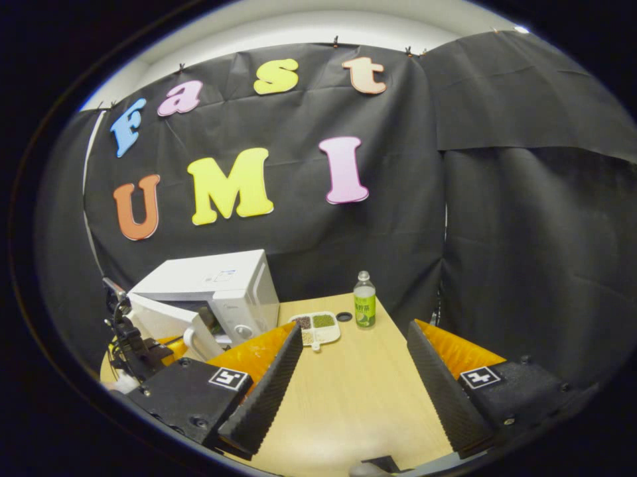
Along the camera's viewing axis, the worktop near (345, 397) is 34.6 centimetres out.
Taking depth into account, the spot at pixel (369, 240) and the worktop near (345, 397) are 67.6 centimetres apart.
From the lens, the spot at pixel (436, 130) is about 70.3 centimetres away.
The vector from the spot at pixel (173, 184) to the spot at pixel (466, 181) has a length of 119.3 centimetres.
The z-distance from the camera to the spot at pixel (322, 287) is 91.2 centimetres.
